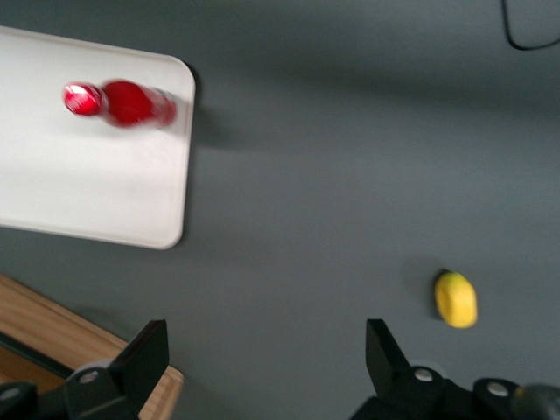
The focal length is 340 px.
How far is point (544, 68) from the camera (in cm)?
45.3
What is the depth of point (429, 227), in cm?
50.4
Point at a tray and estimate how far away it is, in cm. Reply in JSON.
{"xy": [87, 193], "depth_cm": 47.8}
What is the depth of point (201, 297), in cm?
52.4
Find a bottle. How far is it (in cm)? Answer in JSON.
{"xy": [122, 103], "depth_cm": 32.4}
